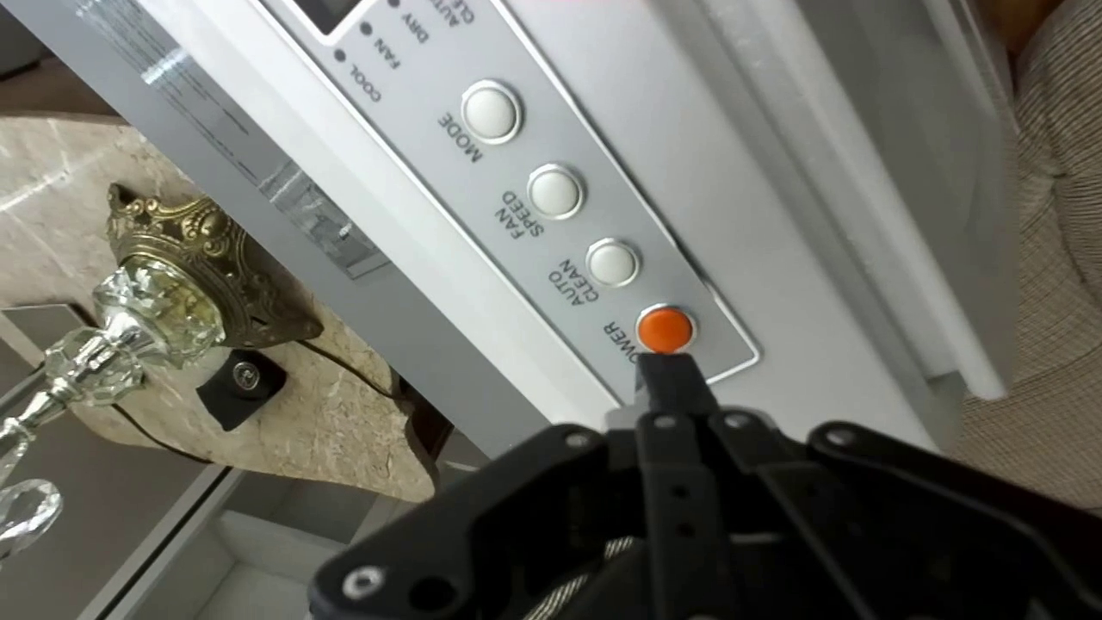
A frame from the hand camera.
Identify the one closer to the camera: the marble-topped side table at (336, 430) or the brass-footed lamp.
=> the brass-footed lamp
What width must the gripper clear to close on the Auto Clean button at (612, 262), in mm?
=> approximately 15 mm
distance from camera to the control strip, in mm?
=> approximately 162 mm
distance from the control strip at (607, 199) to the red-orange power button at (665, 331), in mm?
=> approximately 43 mm
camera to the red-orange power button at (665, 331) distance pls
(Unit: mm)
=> approximately 181 mm
